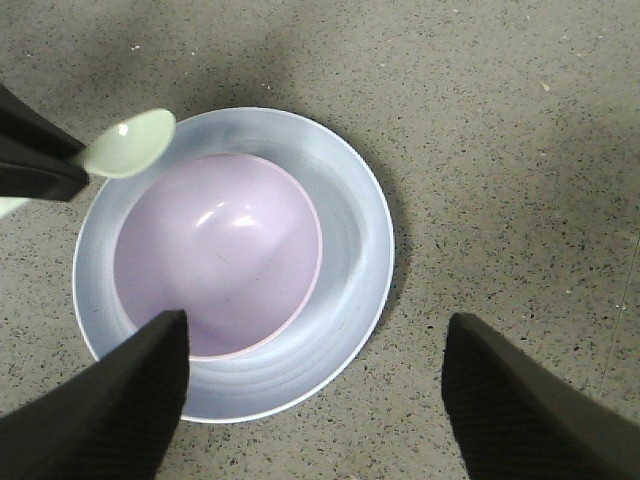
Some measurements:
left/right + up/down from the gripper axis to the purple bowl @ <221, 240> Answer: left 68mm, down 67mm
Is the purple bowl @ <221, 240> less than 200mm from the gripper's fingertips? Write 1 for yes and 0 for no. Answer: 0
